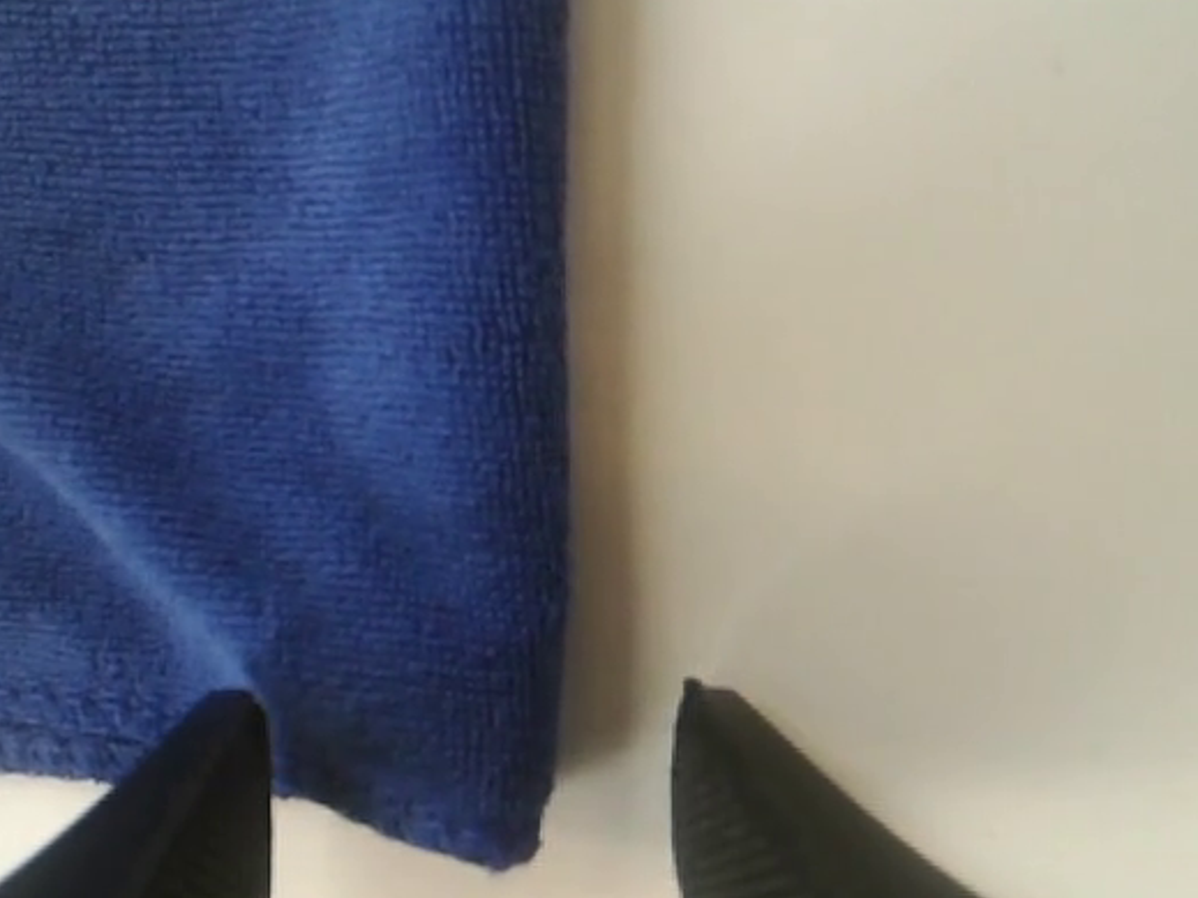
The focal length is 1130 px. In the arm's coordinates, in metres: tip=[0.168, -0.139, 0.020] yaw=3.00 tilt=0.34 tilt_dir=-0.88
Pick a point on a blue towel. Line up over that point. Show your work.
Blue towel: pixel (144, 379)
Going straight down, the gripper lands at: (472, 770)
Error right in the image ≈ -0.036 m
Error up in the image ≈ 0.040 m
Image right, in the arm's axes = (cos(yaw), sin(yaw)) = (cos(3.00), sin(3.00)) = (-0.990, 0.141)
Image up, in the arm's axes = (-sin(yaw), cos(yaw)) = (-0.141, -0.990)
Move = error right × image right + error up × image up = -0.036 × (-0.990, 0.141) + 0.040 × (-0.141, -0.990) = (0.030, -0.045) m
Goal = tip + move = (0.168, -0.139) + (0.030, -0.045) = (0.198, -0.184) m
Length of the move = √(0.030² + (-0.045)²) = 0.054 m
Lined up to begin with (within 0.02 m)? 0.054 ≥ 0.02, so no
